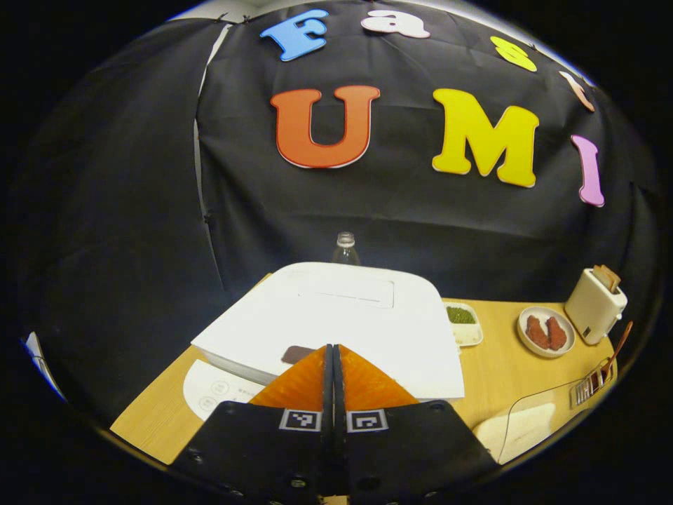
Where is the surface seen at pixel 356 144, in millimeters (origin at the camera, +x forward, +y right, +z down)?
(534, 52, -328)

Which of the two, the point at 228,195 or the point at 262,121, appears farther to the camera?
the point at 228,195

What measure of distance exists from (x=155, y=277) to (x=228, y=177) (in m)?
0.438

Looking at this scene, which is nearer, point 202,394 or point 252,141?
point 202,394

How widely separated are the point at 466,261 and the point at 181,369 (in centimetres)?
77.9

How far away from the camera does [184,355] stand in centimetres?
31.7

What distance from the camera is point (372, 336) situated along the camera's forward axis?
0.643ft

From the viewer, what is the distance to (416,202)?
1.864 feet

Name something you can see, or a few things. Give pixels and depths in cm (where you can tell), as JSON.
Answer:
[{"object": "rice cooker", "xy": [343, 329], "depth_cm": 20.8}, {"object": "dark button", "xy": [297, 354]}]

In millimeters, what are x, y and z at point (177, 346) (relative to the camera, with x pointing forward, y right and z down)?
(625, -615, 402)

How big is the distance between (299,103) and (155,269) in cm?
71.8

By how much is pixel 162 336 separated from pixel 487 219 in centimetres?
115.2

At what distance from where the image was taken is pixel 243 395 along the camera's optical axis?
0.119 m

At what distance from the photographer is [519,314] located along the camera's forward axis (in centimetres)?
41.8

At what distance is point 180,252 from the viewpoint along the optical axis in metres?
0.616

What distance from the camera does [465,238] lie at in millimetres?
570

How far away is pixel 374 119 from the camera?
49.0 cm
